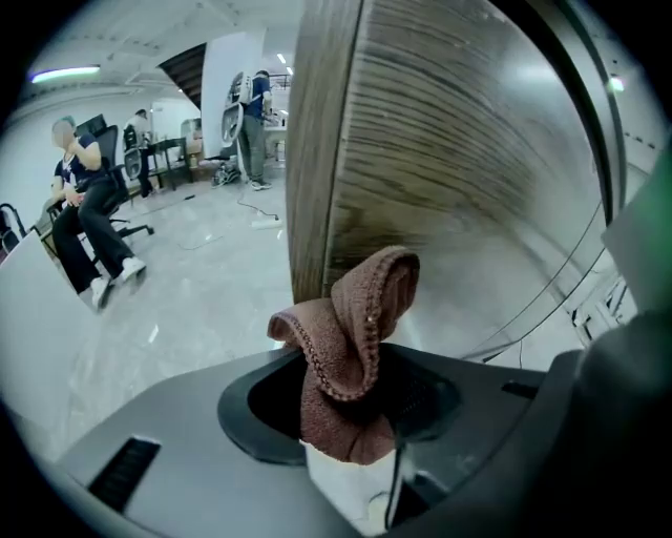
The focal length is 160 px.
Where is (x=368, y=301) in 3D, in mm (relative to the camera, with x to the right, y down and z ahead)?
(12, 14, 66)

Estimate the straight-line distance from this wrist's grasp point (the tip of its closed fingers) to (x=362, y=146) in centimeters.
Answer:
11.7

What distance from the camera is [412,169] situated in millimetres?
61

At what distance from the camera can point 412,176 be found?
63 mm

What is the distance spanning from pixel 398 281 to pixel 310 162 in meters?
0.067

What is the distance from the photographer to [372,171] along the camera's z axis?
6.1 centimetres

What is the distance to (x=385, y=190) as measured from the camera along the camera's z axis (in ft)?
0.221

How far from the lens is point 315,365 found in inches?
2.59

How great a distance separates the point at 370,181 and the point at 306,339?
7.8 centimetres

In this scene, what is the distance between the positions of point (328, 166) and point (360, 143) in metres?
0.016

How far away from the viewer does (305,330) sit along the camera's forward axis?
2.90 inches

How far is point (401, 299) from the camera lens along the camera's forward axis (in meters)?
0.084

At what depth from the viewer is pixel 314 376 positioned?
65mm

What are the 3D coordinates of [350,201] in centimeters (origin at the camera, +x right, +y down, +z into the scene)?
(0.5, -3.1, 6.9)

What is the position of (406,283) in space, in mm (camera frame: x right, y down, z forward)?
(35, 7, 80)

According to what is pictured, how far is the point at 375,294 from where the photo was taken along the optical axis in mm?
66

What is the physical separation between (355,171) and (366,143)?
0.041ft

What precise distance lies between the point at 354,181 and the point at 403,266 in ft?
0.146

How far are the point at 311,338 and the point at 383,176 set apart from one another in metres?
0.081
